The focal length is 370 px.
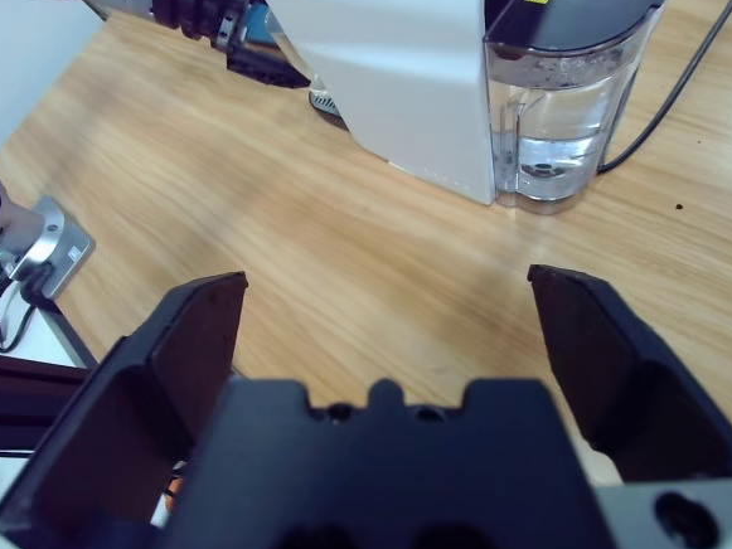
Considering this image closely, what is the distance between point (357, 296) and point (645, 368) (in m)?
0.302

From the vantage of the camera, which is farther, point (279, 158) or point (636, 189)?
point (279, 158)

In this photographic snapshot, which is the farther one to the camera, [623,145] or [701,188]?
[623,145]

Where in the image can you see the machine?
[387,61]

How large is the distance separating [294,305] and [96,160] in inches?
18.34

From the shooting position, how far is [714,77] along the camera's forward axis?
12.34 inches

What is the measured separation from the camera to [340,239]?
394 millimetres

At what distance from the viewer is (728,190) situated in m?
0.279

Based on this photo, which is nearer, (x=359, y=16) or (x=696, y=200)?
(x=359, y=16)

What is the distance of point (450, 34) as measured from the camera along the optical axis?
8.29 inches

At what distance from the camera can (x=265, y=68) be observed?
0.402m

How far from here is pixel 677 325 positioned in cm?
26.0

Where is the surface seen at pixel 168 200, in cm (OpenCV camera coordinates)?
(-26.2, -9.7, 51.4)

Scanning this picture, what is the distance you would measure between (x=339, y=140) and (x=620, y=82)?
0.297 metres

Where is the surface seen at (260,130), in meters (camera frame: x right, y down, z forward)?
(-0.136, -0.186, 0.500)

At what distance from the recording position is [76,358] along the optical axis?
18.46 inches

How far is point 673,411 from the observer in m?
0.064

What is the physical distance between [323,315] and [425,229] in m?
0.130
